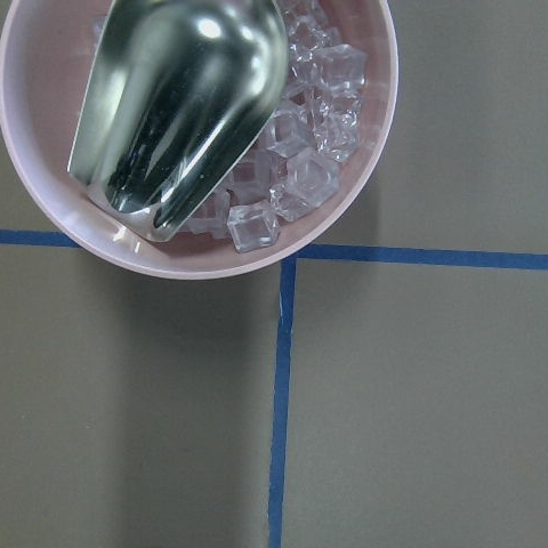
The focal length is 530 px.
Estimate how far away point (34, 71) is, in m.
0.285
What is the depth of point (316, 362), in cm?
35.1
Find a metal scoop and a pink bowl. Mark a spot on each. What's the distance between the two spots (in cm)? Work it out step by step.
Metal scoop: pixel (188, 79), depth: about 27.1 cm
Pink bowl: pixel (46, 45), depth: about 28.9 cm
Gap across the image: about 8.6 cm
Depth gap = 28.9 - 27.1 = 1.8 cm
Total distance = sqrt(gap across the image^2 + depth gap^2) = sqrt(8.6^2 + 1.8^2) = 8.8 cm
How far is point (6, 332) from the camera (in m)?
0.367
